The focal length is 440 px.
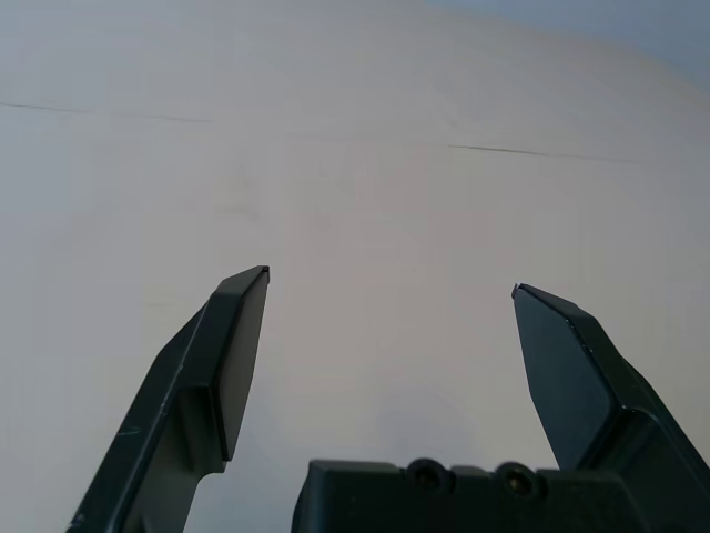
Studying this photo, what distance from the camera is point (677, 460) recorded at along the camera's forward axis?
71 mm

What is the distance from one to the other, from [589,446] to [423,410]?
0.114 m

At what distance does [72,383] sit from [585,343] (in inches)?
7.27

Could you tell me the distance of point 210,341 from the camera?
8.5 cm

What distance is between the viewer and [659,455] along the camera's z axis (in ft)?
0.243

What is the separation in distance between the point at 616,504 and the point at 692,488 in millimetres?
23

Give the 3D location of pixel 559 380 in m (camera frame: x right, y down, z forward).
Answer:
(0.046, 0.025, 0.098)

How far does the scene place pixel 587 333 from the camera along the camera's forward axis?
0.308 ft

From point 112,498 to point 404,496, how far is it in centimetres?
3.9

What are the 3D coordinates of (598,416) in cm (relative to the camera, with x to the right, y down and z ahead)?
(4.7, 2.8, 8.4)

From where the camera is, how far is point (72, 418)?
0.545 ft

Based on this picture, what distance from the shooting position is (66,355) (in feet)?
0.596

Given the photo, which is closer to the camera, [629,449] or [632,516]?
[632,516]

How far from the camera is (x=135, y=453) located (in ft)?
0.210

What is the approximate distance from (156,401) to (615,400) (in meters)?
0.081

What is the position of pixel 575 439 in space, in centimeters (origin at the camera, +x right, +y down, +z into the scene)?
(4.6, 3.5, 9.0)

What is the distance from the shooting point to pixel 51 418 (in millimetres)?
165

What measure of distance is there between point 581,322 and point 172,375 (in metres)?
0.085

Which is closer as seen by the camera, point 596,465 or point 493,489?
point 493,489

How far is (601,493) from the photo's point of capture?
5.8cm

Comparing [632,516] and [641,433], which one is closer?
[632,516]
